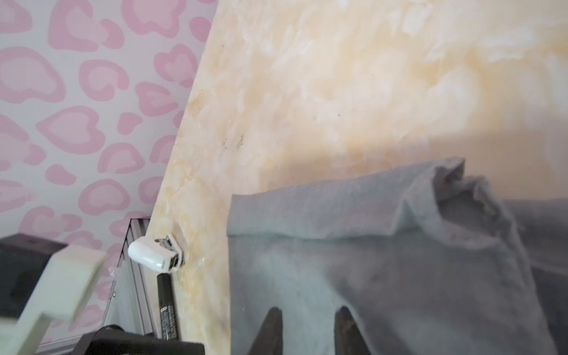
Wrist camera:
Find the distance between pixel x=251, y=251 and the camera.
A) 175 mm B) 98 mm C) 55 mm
A
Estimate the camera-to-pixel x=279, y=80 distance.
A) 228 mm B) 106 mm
A
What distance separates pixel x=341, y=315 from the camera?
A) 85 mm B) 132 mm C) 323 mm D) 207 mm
A
